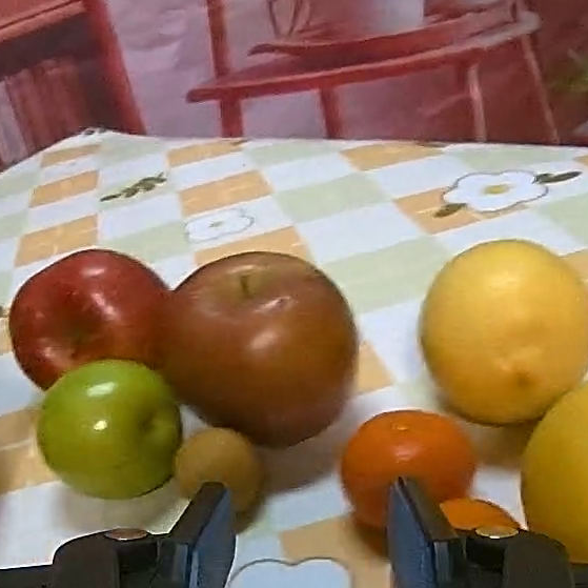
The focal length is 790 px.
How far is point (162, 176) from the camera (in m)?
0.550
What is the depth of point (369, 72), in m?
0.953
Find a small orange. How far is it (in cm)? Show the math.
Pixel: (421, 445)
Endpoints: (343, 484), (468, 437)
Apparent size = sqrt((468 - 343)^2 + (484 - 437)^2) = 134 px
Physical size ≈ 3.7 cm
Depth = focal length * physical size / apparent size = 790 * 3.7 / 134 = 21.8 cm
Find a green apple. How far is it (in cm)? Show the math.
Pixel: (112, 431)
Endpoints: (89, 495), (130, 361)
Apparent size = sqrt((130 - 89)^2 + (495 - 361)^2) = 140 px
Physical size ≈ 4.5 cm
Depth = focal length * physical size / apparent size = 790 * 4.5 / 140 = 25.4 cm
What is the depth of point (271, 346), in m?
0.234
